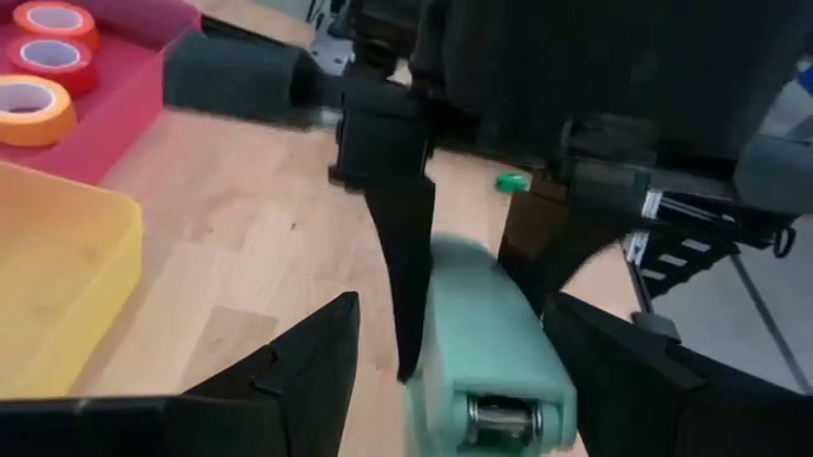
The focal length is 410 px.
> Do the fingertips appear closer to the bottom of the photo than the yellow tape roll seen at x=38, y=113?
Yes.
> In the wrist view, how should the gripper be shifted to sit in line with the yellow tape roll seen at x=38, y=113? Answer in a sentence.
The in-plane displacement between the gripper axis and the yellow tape roll seen at x=38, y=113 amounts to 31cm left and 3cm up.
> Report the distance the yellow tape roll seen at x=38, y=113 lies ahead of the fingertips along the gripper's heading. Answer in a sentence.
Counting only the direction the gripper points, the yellow tape roll seen at x=38, y=113 is ahead of the jaw tips by 24cm.
